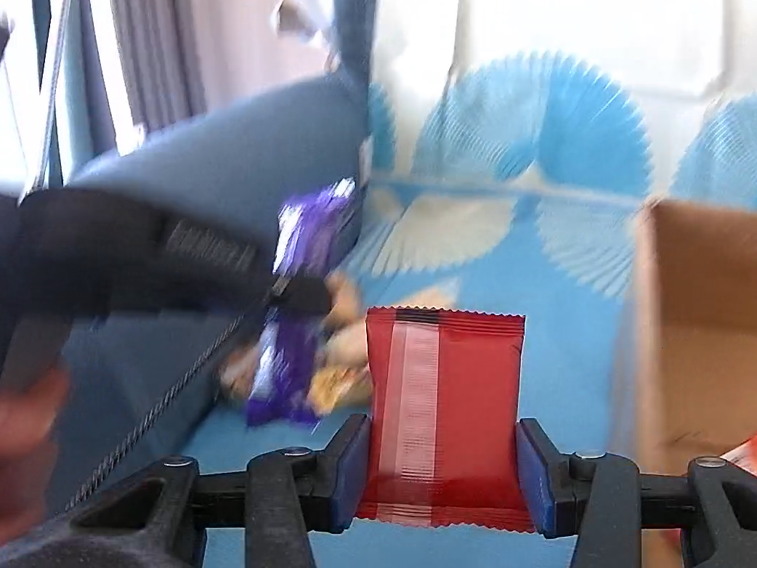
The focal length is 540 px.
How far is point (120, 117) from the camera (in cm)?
68.5
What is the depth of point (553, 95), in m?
0.583
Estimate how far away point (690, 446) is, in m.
0.312
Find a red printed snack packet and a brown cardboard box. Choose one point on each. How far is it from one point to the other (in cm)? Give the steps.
Red printed snack packet: pixel (442, 462), depth ≈ 12.6 cm
Brown cardboard box: pixel (753, 314), depth ≈ 39.1 cm
Gap in the image plane ≈ 25.3 cm
Depth gap = 39.1 − 12.6 = 26.5 cm
Distance = √(gap in the image plane² + depth gap²) = √(25.3² + 26.5²) = 36.6 cm
